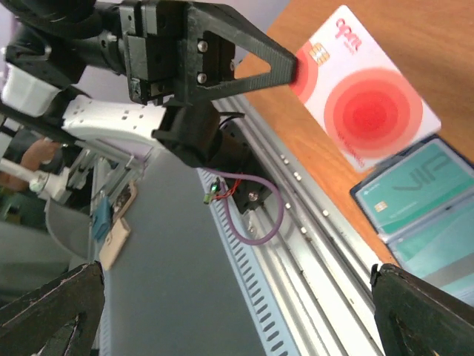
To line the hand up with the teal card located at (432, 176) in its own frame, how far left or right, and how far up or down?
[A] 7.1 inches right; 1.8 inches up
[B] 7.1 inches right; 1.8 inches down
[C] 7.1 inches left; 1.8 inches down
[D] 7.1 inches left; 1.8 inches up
B

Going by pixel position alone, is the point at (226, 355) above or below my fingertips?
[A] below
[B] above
A

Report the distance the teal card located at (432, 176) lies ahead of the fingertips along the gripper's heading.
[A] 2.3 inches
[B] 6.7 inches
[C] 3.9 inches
B

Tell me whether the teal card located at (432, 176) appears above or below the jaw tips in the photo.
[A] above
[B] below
A

